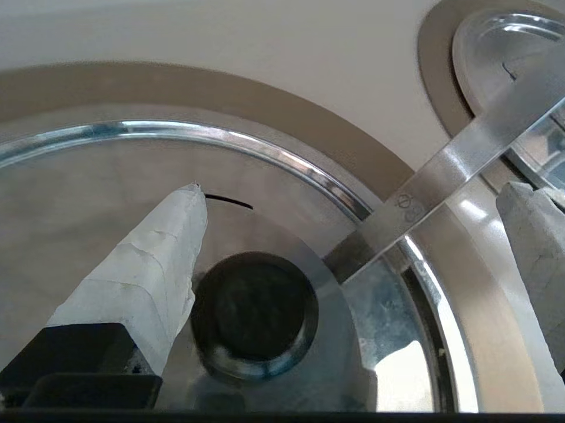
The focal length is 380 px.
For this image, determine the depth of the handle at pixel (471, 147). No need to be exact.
12 centimetres
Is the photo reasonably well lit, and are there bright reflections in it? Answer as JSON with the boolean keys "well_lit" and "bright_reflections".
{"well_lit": true, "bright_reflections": true}
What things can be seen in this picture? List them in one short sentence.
A large round shiny lid with a black knob, a flat metal strip, another round shiny metal object, and two pale wrapped gripper fingers.
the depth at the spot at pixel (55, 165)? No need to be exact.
17 centimetres
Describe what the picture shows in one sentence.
A gripper with pale wrapped fingers is held over a large, shiny round lid with a black knob, with a flat metal strip lying across its edge and another round metal object in the top right corner.
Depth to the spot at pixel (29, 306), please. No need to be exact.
14 centimetres
